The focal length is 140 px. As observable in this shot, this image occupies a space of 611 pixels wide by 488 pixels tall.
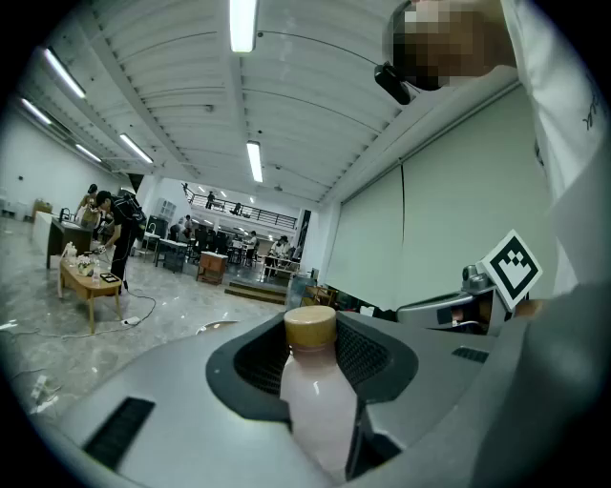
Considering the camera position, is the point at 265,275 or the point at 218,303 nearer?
the point at 218,303

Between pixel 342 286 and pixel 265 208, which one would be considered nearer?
pixel 342 286

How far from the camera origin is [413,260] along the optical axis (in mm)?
1158

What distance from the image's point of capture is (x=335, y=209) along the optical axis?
10.103 feet

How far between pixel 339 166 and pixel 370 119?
3.525 ft

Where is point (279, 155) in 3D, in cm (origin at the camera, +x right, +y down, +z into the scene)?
(-50.0, -159.4, 238.0)

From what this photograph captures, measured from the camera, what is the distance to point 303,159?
2401 mm

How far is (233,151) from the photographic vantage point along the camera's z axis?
234.9 centimetres

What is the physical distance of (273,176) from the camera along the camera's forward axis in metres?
3.159

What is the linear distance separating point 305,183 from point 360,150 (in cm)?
157.3

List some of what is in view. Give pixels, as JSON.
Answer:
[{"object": "bottle", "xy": [315, 400]}]

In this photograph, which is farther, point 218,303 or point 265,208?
point 265,208

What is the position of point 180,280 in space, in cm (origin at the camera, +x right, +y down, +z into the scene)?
(-284.8, 86.6, 260.3)

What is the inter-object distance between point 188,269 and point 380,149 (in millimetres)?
4901

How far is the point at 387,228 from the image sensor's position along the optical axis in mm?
1610

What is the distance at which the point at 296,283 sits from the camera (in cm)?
276.5

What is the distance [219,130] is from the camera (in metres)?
1.792

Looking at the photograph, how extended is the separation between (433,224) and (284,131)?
220.0 cm
